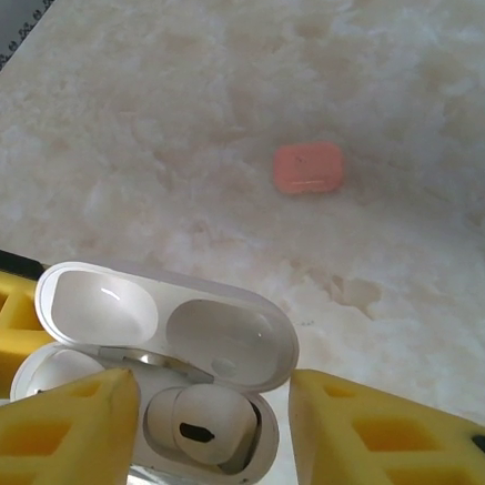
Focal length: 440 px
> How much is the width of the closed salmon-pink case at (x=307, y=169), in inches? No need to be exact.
That'd be about 2 inches.
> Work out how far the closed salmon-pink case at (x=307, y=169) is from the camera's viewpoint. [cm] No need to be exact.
The camera is 37 centimeters from the closed salmon-pink case at (x=307, y=169).
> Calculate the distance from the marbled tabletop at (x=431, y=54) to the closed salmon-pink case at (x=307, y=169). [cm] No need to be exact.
About 16 centimeters, straight-line.
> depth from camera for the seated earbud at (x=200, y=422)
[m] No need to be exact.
It's about 0.09 meters away.
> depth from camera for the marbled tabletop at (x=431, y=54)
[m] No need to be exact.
Maybe 0.40 meters.
